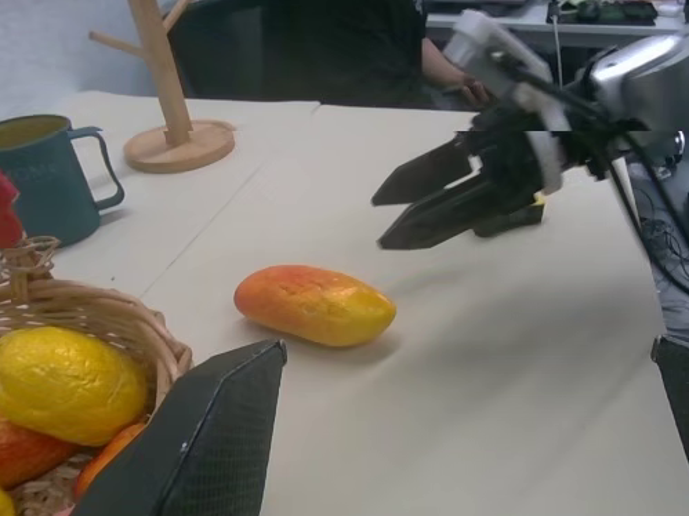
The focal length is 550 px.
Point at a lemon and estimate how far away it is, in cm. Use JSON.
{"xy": [57, 382], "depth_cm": 26.3}
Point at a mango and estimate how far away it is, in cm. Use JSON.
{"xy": [321, 306], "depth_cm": 34.9}
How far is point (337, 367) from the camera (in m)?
0.36
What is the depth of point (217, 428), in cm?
6.9
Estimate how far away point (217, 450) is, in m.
0.07
